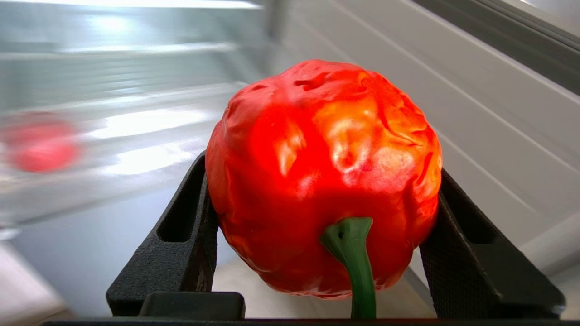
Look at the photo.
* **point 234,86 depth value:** 56 centimeters
